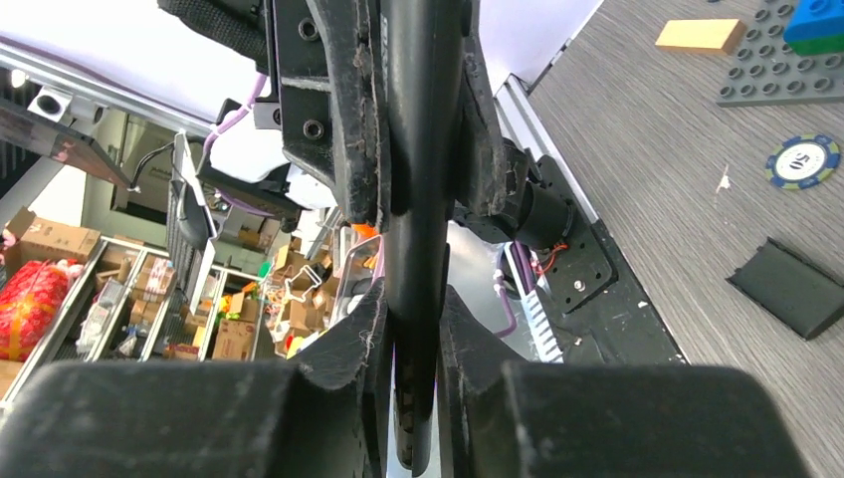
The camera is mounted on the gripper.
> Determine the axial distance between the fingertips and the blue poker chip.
145 mm
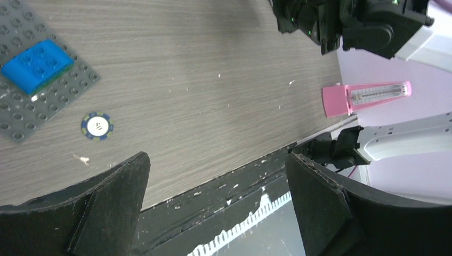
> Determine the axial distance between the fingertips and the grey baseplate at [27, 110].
108 mm
